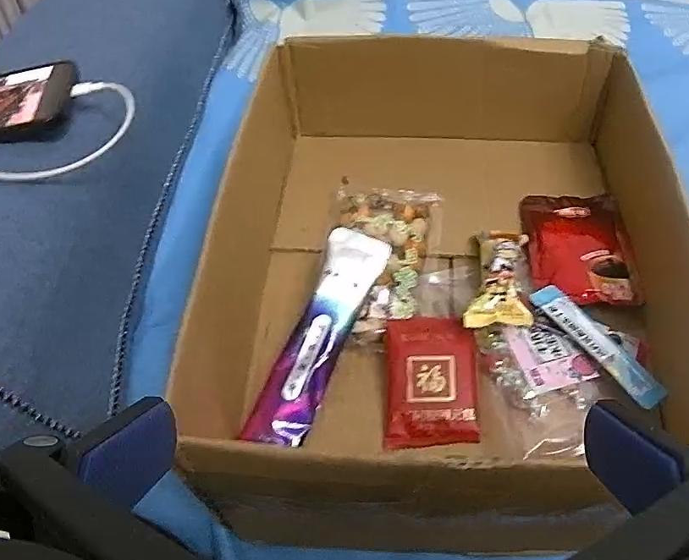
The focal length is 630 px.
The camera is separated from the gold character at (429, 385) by 0.371m.
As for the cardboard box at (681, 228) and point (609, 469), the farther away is the cardboard box at (681, 228).
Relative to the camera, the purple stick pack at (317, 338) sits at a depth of 0.382m.
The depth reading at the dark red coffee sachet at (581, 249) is 0.428m.
